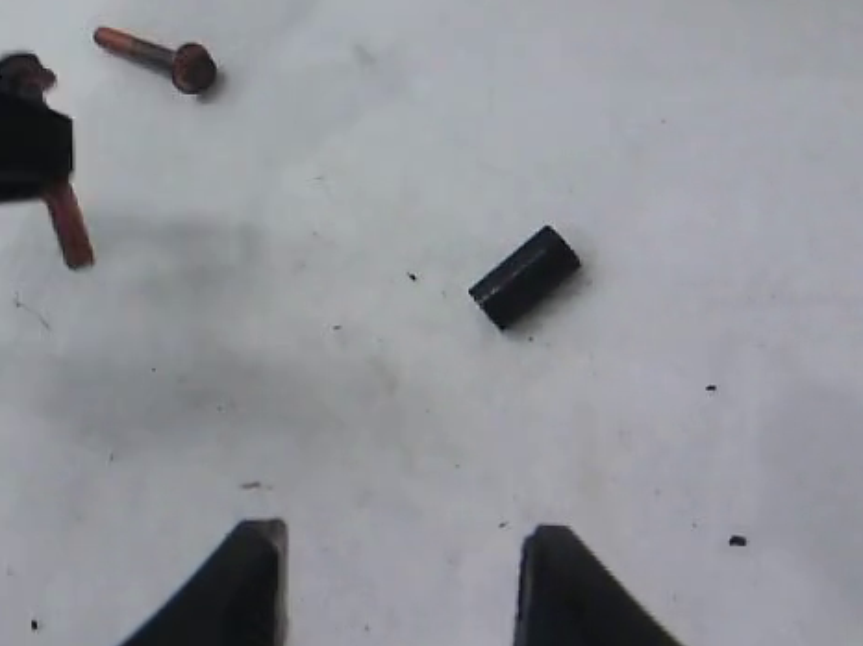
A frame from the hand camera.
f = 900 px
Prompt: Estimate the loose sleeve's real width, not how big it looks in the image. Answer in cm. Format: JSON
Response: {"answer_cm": 1.8}

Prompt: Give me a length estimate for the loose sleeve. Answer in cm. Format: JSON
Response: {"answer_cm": 3.3}

